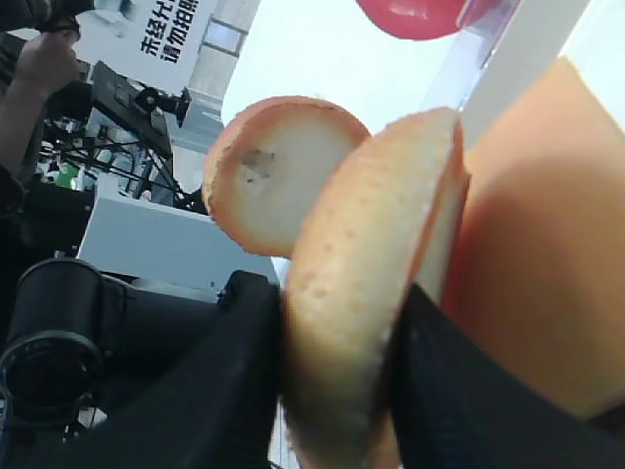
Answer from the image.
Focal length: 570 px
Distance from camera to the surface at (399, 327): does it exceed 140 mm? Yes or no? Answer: No.
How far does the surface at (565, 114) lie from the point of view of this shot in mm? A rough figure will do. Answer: 153 mm.
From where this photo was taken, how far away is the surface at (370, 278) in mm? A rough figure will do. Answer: 100 mm.
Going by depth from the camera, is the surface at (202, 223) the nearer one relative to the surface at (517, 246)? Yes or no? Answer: No.
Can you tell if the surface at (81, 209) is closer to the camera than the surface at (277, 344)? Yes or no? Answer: No.
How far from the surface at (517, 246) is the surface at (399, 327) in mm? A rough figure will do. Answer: 71 mm.
